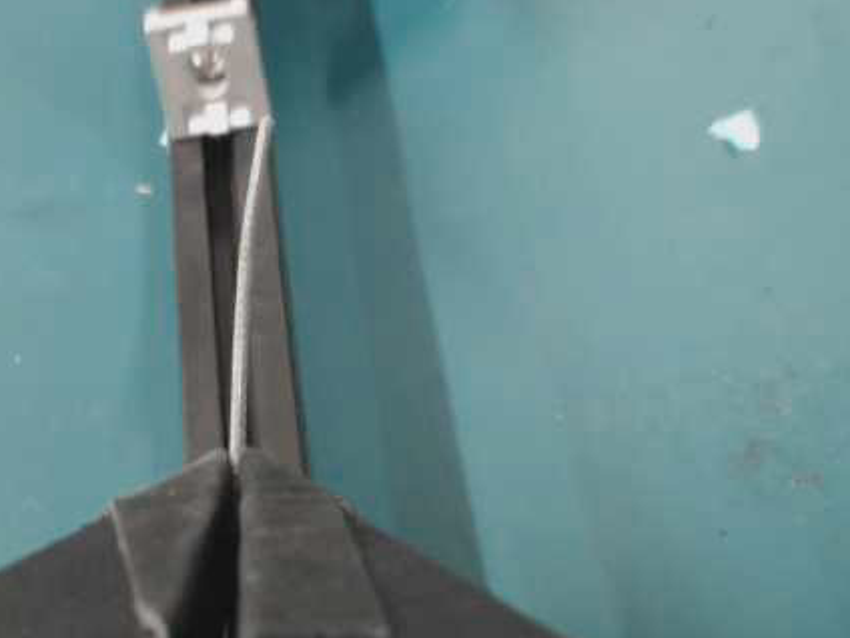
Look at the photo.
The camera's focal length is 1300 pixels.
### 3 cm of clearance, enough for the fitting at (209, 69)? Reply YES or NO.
YES

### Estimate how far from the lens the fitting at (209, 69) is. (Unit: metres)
About 0.243 m.

